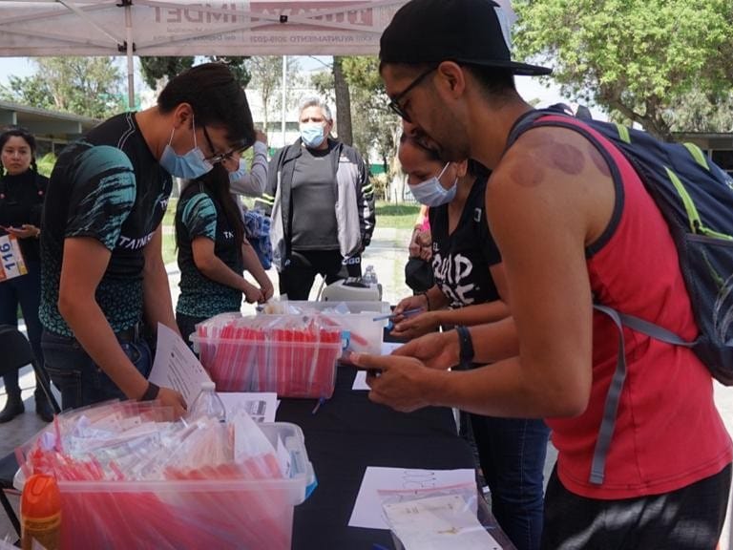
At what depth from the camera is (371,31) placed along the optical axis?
440 cm

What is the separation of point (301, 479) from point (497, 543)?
0.34 m

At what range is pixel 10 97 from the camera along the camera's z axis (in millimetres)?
35970

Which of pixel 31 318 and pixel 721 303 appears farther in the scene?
pixel 31 318

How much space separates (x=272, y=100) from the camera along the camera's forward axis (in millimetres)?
36220

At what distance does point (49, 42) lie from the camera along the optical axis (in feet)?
15.0

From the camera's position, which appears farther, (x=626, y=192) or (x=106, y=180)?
(x=106, y=180)

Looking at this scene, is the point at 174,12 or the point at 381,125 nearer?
the point at 174,12

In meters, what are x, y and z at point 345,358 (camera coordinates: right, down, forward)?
(-0.05, 0.21, 1.85)

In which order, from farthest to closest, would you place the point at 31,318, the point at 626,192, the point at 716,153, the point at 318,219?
the point at 716,153 → the point at 318,219 → the point at 31,318 → the point at 626,192

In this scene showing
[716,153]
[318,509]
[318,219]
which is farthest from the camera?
[716,153]

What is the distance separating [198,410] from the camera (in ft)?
4.73

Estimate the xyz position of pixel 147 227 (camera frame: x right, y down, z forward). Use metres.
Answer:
(-0.56, -0.12, 1.88)

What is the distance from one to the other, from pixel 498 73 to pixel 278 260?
407 cm

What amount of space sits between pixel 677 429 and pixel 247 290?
2253 millimetres

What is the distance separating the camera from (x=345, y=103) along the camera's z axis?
45.6 ft

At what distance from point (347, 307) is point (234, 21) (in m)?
2.40

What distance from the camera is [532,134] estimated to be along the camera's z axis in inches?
40.3

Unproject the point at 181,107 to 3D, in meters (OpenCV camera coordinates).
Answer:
(-0.44, -0.40, 1.78)

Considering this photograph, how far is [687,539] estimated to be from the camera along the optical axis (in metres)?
1.18

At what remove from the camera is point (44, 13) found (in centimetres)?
448

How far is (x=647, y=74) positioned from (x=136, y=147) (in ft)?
72.4

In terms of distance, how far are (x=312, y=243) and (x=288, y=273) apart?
276mm
